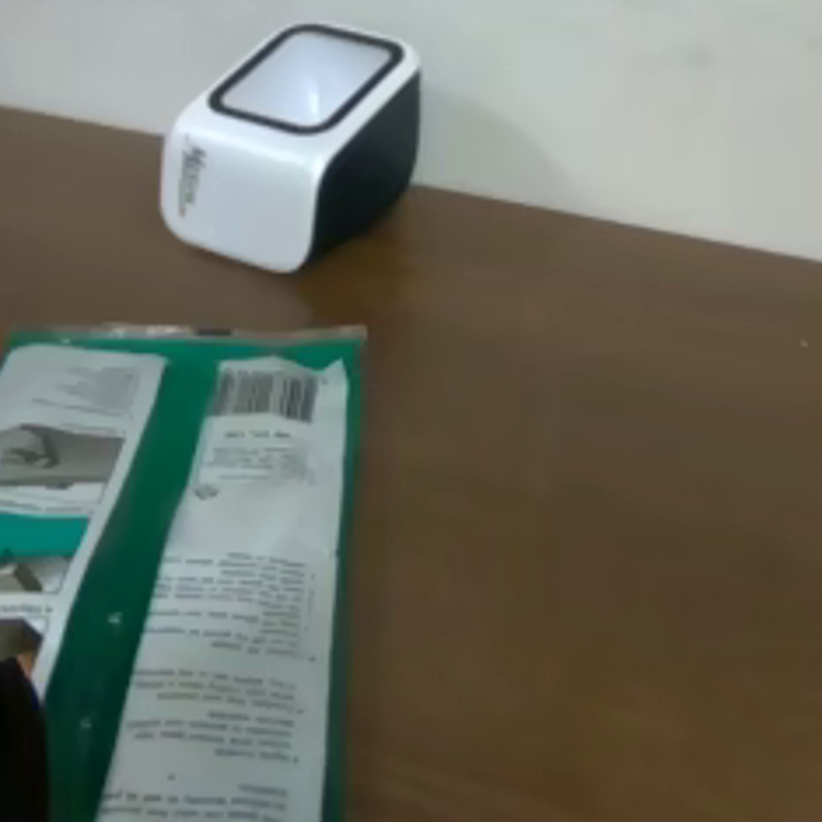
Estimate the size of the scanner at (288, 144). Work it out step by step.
True span ≈ 11.9 cm
Edge pixels: (178, 117), (412, 176)
Span in the image = √((412 − 178)² + (176 − 117)²) = 241 px
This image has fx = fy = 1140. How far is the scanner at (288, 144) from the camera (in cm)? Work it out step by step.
Distance = focal length × true span ÷ span in the image = 1140 × 11.9 ÷ 241 = 56.3 cm
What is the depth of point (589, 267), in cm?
58.5
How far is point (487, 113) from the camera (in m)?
0.630
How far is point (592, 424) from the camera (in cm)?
45.9
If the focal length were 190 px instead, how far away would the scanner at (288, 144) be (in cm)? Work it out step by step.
Distance = focal length × true span ÷ span in the image = 190 × 11.9 ÷ 241 = 9.4 cm
